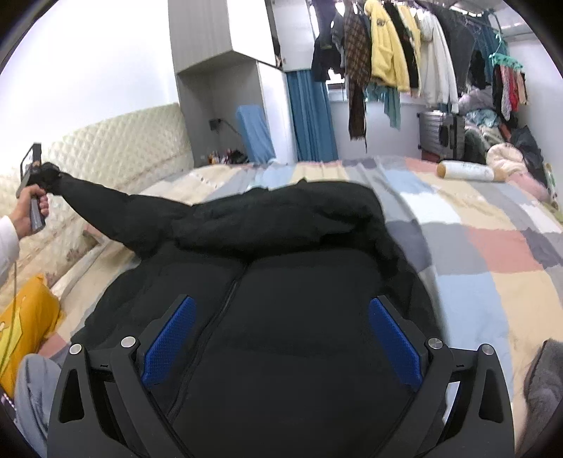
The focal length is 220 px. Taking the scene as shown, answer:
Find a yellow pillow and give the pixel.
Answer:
[25, 317]

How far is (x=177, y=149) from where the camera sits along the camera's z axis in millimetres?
1122

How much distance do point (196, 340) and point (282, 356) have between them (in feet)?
0.34

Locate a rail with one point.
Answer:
(463, 11)

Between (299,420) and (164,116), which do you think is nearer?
(299,420)

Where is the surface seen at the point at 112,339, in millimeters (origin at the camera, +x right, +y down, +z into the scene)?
(-245, 153, 219)

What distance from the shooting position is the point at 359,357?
0.19 m

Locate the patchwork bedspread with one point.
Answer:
(493,254)

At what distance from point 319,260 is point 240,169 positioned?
2.711 ft

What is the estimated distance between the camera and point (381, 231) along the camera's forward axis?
309 mm

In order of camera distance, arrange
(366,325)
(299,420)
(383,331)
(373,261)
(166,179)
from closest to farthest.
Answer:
(383,331)
(299,420)
(366,325)
(373,261)
(166,179)

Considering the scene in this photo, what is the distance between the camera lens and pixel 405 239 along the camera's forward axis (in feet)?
1.26

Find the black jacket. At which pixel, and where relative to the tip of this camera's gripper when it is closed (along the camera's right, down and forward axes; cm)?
(282, 282), offset (0.3, 3.0, 16.9)

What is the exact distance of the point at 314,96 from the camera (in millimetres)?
1800

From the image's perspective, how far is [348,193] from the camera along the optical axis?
353mm

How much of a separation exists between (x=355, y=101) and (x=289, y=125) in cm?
80.8

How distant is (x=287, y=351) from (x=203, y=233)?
259 millimetres

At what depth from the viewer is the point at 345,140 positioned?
2.04 metres

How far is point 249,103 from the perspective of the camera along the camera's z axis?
1343 mm

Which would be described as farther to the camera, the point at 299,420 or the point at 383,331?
the point at 299,420

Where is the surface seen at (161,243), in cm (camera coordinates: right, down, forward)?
(-27.2, 2.1, 44.8)
